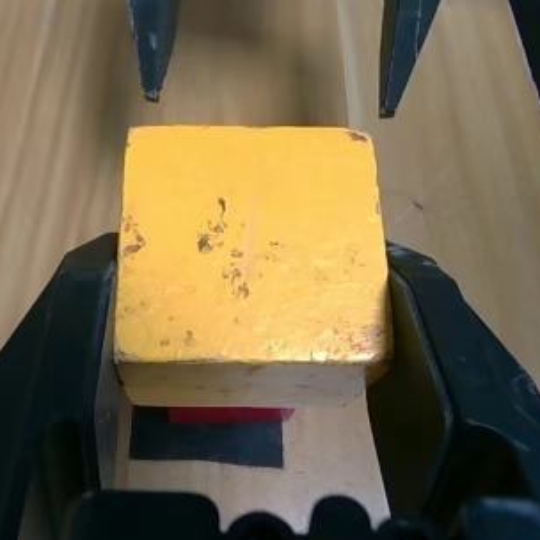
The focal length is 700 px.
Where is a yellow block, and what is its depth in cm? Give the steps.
Pixel: (249, 253)
Opposite edges: (119, 266), (384, 266)
Apparent size = 384 − 119 = 265 px
Real size ≈ 3.9 cm
Depth = focal length × real size / apparent size = 700 × 3.9 / 265 = 10.3 cm
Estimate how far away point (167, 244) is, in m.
0.10
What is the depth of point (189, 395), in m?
0.12
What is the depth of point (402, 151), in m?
0.30
